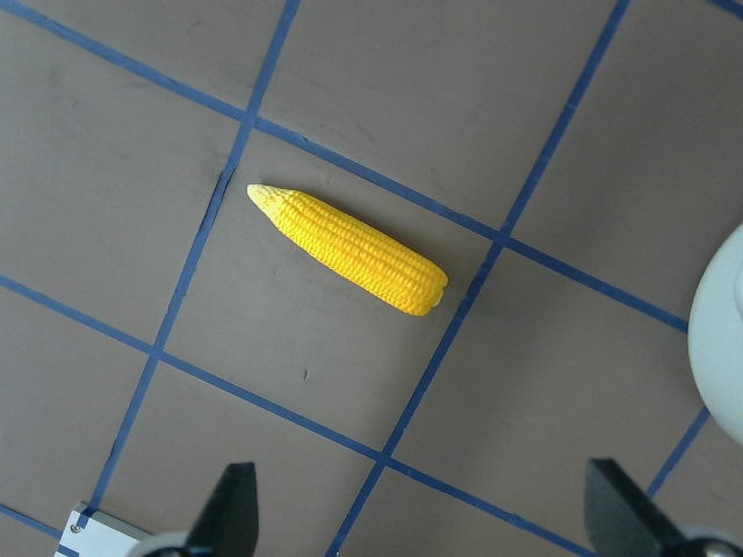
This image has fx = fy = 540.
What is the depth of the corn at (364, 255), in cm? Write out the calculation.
Actual span ≈ 18.4 cm
Edge pixels: (247, 187), (439, 299)
Apparent span = √((439 - 247)² + (299 - 187)²) = 222 px
Distance = focal length · actual span / apparent span = 540 · 18.4 / 222 = 44.8 cm
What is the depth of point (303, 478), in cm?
53.0
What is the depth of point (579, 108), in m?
0.442
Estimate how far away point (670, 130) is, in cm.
44.0
